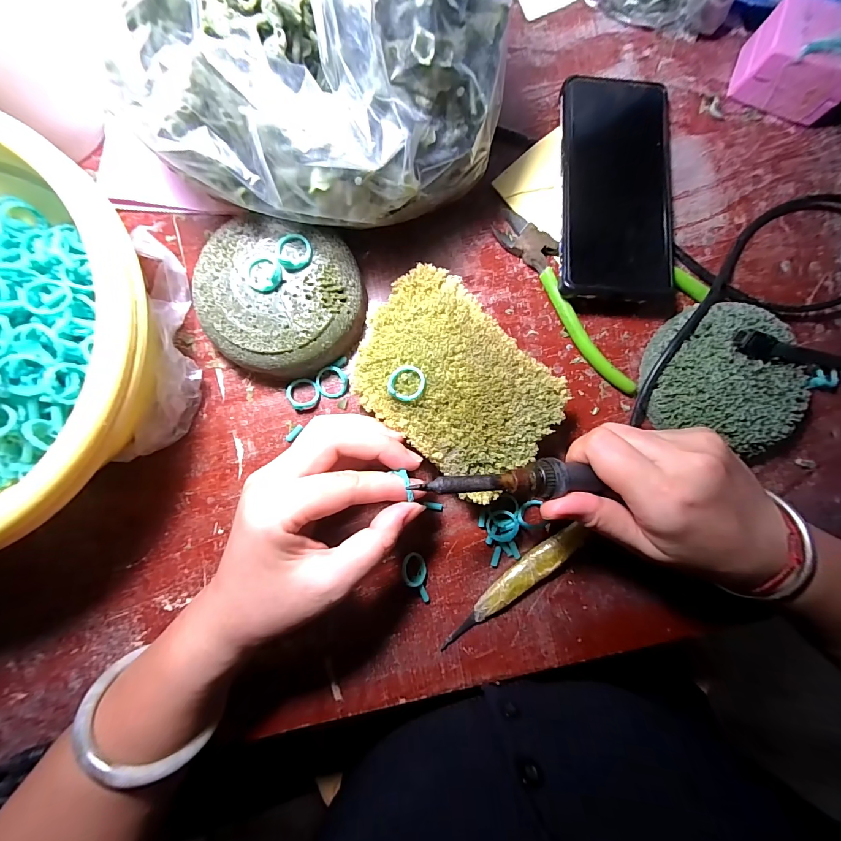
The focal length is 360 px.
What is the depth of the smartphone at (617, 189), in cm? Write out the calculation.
Opposite edges: (617, 79), (615, 301)
Physical size parallel to the image plane ≈ 15.5 cm
Size in pixels = √((617 - 615)² + (301 - 79)²) = 222 px
Depth = focal length · physical size / size in pixels = 360 · 15.5 / 222 = 25.1 cm
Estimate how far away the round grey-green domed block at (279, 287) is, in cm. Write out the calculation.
Opposite edges: (192, 297), (367, 298)
Physical size parallel to the image plane ≈ 11.5 cm
Size in pixels = √((367 - 192)² + (298 - 297)²) = 175 px
Depth = focal length · physical size / size in pixels = 360 · 11.5 / 175 = 23.7 cm
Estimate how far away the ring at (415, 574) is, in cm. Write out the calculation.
Opposite edges: (418, 553), (422, 601)
Physical size parallel to the image plane ≈ 3.3 cm
Size in pixels = √((422 - 418)² + (601 - 553)²) = 48 px
Depth = focal length · physical size / size in pixels = 360 · 3.3 / 48 = 24.8 cm
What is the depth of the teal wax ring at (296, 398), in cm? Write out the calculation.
Opposite edges: (285, 395), (320, 395)
Physical size parallel to the image plane ≈ 2.5 cm
Size in pixels = 320 - 285 = 35 px
Depth = focal length · physical size / size in pixels = 360 · 2.5 / 35 = 25.7 cm
